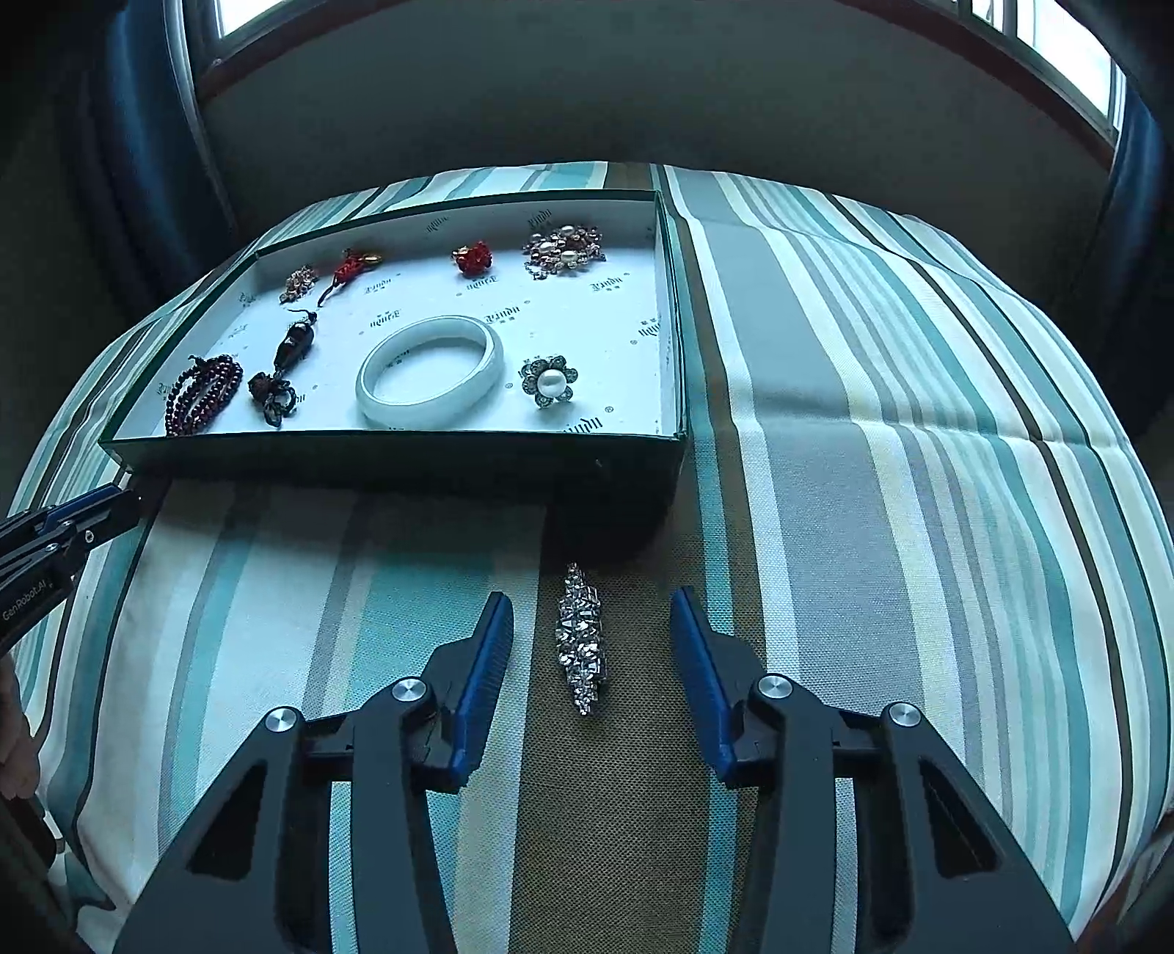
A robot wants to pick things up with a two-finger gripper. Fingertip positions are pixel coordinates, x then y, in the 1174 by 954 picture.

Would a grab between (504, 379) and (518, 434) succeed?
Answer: No

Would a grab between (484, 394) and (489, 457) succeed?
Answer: No

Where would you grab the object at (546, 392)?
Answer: [[506, 412], [593, 374]]

